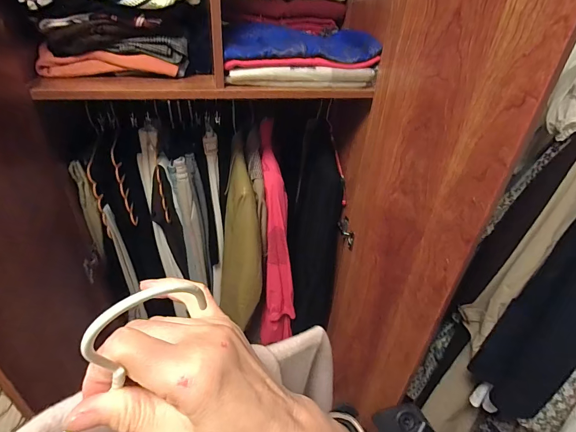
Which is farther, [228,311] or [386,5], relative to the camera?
[228,311]

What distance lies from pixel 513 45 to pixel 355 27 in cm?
45.7

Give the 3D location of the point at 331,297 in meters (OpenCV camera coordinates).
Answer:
(0.146, 0.273, 1.086)

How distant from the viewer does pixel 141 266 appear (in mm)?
956

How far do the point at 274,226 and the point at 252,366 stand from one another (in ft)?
2.330

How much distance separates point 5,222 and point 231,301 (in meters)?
0.645

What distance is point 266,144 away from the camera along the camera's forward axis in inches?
36.02

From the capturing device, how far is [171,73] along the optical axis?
0.667 m

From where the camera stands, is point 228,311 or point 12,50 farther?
point 228,311

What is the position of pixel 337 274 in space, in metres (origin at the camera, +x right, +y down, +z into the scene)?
(0.154, 0.184, 1.020)

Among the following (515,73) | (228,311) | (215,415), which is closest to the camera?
(215,415)

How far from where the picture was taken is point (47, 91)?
0.570 metres

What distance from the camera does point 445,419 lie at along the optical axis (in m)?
0.901

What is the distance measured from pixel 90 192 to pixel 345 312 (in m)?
0.761

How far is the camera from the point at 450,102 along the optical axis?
523 millimetres

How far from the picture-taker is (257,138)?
913 millimetres

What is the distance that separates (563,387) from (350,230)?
52.9cm

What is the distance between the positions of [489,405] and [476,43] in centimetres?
77.5

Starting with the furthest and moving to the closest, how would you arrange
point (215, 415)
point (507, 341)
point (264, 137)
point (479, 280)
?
point (264, 137)
point (479, 280)
point (507, 341)
point (215, 415)

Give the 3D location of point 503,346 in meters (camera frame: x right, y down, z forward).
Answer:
(0.457, 0.277, 0.690)

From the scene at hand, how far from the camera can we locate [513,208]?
0.704 metres

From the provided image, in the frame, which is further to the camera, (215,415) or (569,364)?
(569,364)

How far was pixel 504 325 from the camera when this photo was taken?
0.688 m
